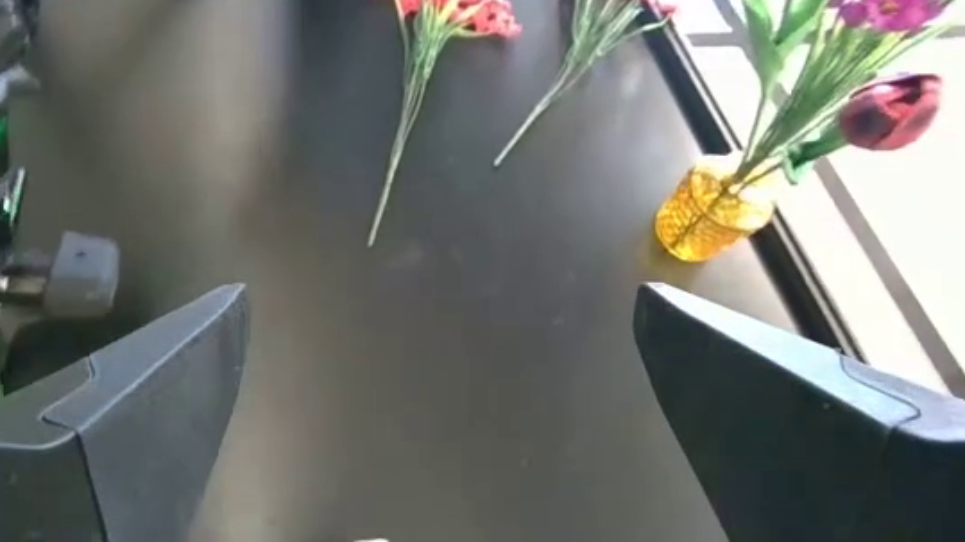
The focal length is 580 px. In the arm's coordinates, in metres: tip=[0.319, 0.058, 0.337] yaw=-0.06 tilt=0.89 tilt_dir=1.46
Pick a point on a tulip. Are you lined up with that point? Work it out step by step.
Tulip: at (888, 113)
Where the gripper would land, going straight down: (382, 491)
Offset right in the picture: about 0.199 m
Offset up in the picture: about 0.120 m
Picture right, in the arm's axes = (cos(yaw), sin(yaw)) = (cos(-0.06), sin(-0.06)) = (0.998, -0.060)
Picture up, in the arm's axes = (-sin(yaw), cos(yaw)) = (0.060, 0.998)
Move = offset right * picture right + offset up * picture up = 0.199 * (0.998, -0.060) + 0.120 * (0.060, 0.998) = (0.206, 0.108) m
Goal = tip + move = (0.319, 0.058) + (0.206, 0.108) = (0.525, 0.166) m
Length of the move = sqrt(0.206^2 + 0.108^2) = 0.233 m
Lined up (within 0.02 m)? 0.233 >= 0.02, so no
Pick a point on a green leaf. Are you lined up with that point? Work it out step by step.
Green leaf: at (760, 25)
Where the gripper would land, going straight down: (382, 491)
Offset right in the picture: about 0.214 m
Offset up in the picture: about 0.235 m
Picture right, in the arm's axes = (cos(yaw), sin(yaw)) = (cos(-0.06), sin(-0.06)) = (0.998, -0.060)
Picture up, in the arm's axes = (-sin(yaw), cos(yaw)) = (0.060, 0.998)
Move = offset right * picture right + offset up * picture up = 0.214 * (0.998, -0.060) + 0.235 * (0.060, 0.998) = (0.228, 0.222) m
Goal = tip + move = (0.319, 0.058) + (0.228, 0.222) = (0.547, 0.280) m
Length of the move = sqrt(0.228^2 + 0.222^2) = 0.318 m
Lined up (within 0.02 m)? 0.318 >= 0.02, so no
